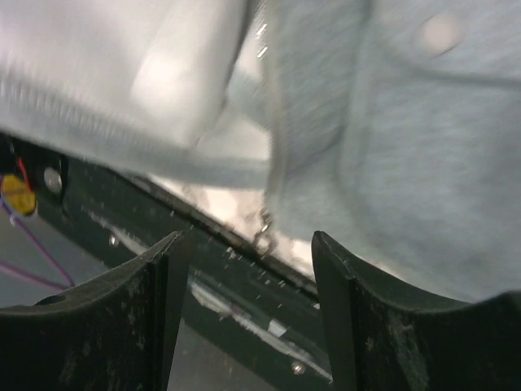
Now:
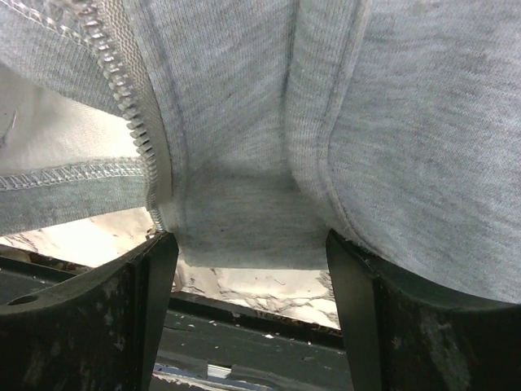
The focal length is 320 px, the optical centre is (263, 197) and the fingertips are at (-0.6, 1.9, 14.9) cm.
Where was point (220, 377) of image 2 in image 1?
[276, 335]
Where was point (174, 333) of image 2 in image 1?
[254, 286]
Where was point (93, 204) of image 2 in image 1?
[233, 181]
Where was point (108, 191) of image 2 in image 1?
[242, 176]
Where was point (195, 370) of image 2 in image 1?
[261, 321]
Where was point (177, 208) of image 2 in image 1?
[277, 198]
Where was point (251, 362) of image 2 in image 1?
[301, 327]
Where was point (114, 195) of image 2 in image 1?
[246, 176]
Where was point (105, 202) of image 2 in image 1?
[239, 182]
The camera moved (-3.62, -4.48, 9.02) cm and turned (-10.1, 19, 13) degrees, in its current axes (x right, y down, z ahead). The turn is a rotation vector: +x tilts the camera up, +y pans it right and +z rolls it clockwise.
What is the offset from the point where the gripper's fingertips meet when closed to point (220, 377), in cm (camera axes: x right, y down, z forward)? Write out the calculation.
In image 1: (276, 335)
Lens distortion: small
Without the rotation = (276, 335) rotated by (10.1, -19, -13) degrees = (194, 281)
Shift in y = 281 − 377 = -96 px
Pixels from centre = 281 − 197 = 84 px
Depth = (focal length × move down − pixels from centre × move ahead) / shift = (320 × (-4.48) − 84 × 9.02) / (-96) = (-1433.6 − 757.68) / (-96) = -2191.28 / (-96) = 22.8 cm
Right of the camera = (x − centre x) × depth / focal length = (220 − 263) × 22.8 / 320 = -3.1 cm
Down from the camera = (y − centre y) × depth / focal length = (377 − 197) × 22.8 / 320 = 12.8 cm
From the fingertips = (right, down, depth) − fingertips = (-3.1, 12.8, 22.8) − (-0.6, 1.9, 14.9) = (-2.5, 10.9, 7.9) cm
Between the fingers? no
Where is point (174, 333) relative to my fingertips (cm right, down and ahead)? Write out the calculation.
In image 1: (254, 286)
Lens distortion: small
Without the rotation = (254, 286) rotated by (10.1, -19, -13) degrees = (161, 243)
Shift in y = 243 − 333 = -90 px
Pixels from centre = 243 − 197 = 46 px
Depth = (focal length × move down − pixels from centre × move ahead) / shift = (320 × (-4.48) − 46 × 9.02) / (-90) = (-1433.6 − 414.92) / (-90) = -1848.52 / (-90) = 20.5 cm
Right of the camera = (x − centre x) × depth / focal length = (174 − 263) × 20.5 / 320 = -5.7 cm
Down from the camera = (y − centre y) × depth / focal length = (333 − 197) × 20.5 / 320 = 8.7 cm
From the fingertips = (right, down, depth) − fingertips = (-5.7, 8.7, 20.5) − (-0.6, 1.9, 14.9) = (-5.1, 6.8, 5.6) cm
Between the fingers? no
